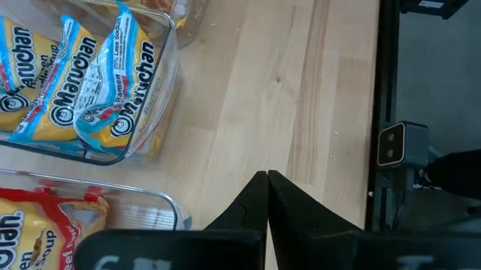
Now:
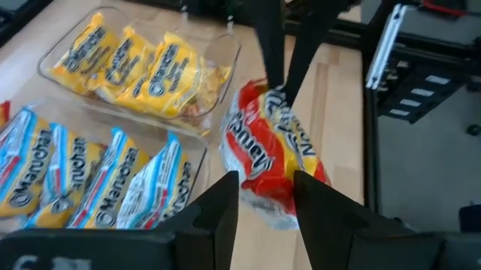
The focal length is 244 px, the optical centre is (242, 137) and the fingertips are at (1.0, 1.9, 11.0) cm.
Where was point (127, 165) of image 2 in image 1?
[82, 56]
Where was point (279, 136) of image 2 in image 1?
out of view
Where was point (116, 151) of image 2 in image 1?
[69, 42]
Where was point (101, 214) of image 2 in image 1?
[57, 108]
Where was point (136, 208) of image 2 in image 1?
[94, 99]
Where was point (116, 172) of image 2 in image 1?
[69, 63]
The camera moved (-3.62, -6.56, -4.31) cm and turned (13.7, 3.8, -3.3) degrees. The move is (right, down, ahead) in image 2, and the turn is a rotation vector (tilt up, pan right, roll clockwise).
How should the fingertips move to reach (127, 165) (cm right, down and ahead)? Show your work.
Match in image 1: (82, 56)
Lens distortion: small
Corrected for the turn = (82, 56) rotated by (-13.7, -3.8, 3.3) degrees = (71, 106)
Shift in y = 106 - 165 = -59 px
Pixels from centre = 106 - 137 = -31 px
Depth = (focal length * move down - pixels from centre * move ahead) / shift = (244 * (-6.56) - (-31) * (-4.31)) / (-59) = (-1600.64 - 133.61) / (-59) = -1734.25 / (-59) = 29.4 cm
Right of the camera ≈ -14.0 cm
Down from the camera ≈ 3.4 cm
From the fingertips = (right, down, depth) - fingertips = (-14.0, 3.4, 29.4) - (1.0, 1.9, 11.0) = (-15.0, 1.5, 18.4) cm
Between the fingers? no
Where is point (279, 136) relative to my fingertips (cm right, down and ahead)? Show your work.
Match in image 1: out of view, so can't triangulate
Depth ≈ 12.0 cm
Right of the camera = (x - centre x) * depth / focal length = (279 - 242) * 12.0 / 244 = 1.8 cm
Down from the camera = (y - centre y) * depth / focal length = (136 - 137) * 12.0 / 244 = 0.0 cm
From the fingertips = (right, down, depth) - fingertips = (1.8, 0.0, 12.0) - (1.0, 1.9, 11.0) = (0.8, -1.9, 1.0) cm
Between the fingers? no
